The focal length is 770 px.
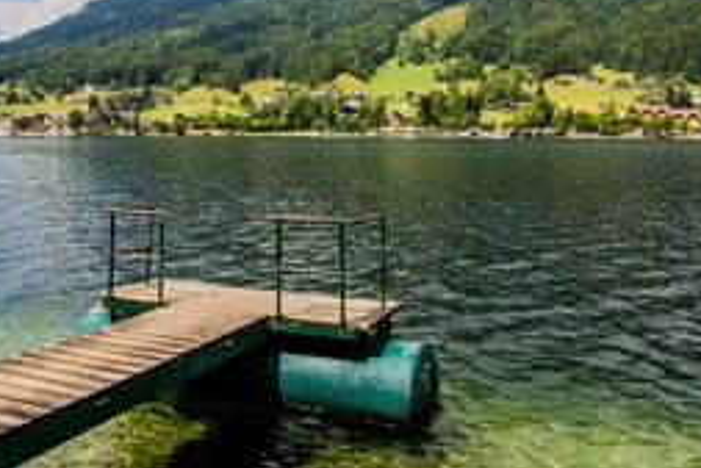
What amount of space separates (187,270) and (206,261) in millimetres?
1866

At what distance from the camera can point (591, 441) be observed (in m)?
15.9

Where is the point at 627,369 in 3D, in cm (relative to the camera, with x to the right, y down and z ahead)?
(699, 332, 2074)

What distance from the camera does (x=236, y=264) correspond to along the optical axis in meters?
34.1

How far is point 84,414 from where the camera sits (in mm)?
11113

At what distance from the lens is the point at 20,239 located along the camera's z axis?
41079mm

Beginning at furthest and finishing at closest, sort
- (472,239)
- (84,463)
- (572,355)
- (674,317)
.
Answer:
1. (472,239)
2. (674,317)
3. (572,355)
4. (84,463)

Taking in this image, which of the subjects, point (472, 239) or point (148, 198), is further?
point (148, 198)

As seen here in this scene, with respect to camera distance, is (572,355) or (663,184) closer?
(572,355)

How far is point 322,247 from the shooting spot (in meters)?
39.8

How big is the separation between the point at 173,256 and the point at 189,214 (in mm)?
15864

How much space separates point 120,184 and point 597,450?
65.2m

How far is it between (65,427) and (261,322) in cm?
590

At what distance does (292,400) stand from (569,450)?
539cm

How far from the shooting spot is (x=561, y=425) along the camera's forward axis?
54.9 feet

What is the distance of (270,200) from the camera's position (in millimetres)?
59805

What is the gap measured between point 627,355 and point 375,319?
357 inches

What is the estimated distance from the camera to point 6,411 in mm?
10356

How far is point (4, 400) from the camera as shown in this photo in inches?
426

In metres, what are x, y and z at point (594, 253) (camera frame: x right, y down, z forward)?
(11.56, 0.75, 38.00)

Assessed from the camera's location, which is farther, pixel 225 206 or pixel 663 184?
pixel 663 184

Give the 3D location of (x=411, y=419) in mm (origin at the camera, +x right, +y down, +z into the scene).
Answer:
(1145, 3500, 15819)

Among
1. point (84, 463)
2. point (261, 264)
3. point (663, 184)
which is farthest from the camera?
point (663, 184)
